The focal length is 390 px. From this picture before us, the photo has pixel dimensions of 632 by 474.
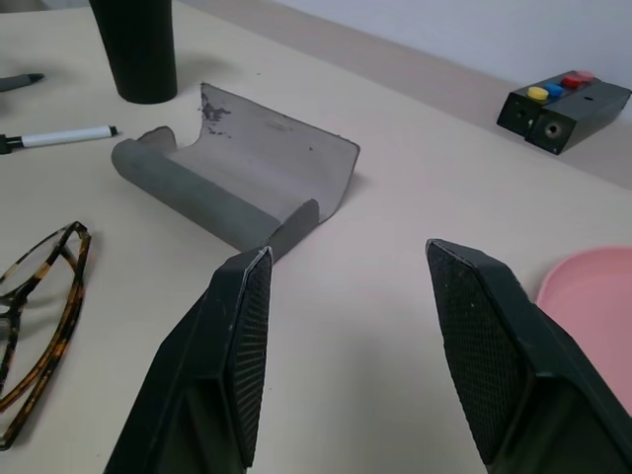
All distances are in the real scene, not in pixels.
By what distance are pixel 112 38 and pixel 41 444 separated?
342 millimetres

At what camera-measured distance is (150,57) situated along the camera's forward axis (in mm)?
377

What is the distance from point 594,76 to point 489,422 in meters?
0.626

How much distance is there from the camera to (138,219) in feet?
0.875

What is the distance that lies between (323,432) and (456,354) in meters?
0.107

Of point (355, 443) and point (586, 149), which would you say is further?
point (586, 149)

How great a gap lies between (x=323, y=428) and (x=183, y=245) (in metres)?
0.144

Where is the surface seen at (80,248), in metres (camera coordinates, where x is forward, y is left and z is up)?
(0.225, 0.133, -0.007)

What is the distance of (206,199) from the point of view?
262 millimetres

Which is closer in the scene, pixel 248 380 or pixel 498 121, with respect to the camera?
pixel 248 380

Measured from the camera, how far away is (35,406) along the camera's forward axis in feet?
0.550

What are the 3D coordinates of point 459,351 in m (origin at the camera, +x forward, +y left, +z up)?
(0.081, -0.031, -0.024)

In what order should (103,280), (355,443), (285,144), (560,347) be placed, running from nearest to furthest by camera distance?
(560,347) → (355,443) → (103,280) → (285,144)

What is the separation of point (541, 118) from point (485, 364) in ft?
1.467

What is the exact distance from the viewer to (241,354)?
66 mm

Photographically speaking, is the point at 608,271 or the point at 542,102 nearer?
the point at 608,271

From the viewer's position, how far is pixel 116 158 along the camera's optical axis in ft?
0.931

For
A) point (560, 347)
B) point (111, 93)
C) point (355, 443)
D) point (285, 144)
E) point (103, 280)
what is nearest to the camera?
point (560, 347)

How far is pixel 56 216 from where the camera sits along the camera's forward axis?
10.26 inches

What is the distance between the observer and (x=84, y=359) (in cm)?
18.8

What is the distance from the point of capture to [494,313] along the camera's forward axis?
2.60 inches

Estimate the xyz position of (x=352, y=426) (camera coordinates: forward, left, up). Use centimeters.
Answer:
(16.8, -1.8, -8.2)

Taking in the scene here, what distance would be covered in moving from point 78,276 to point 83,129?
180 mm
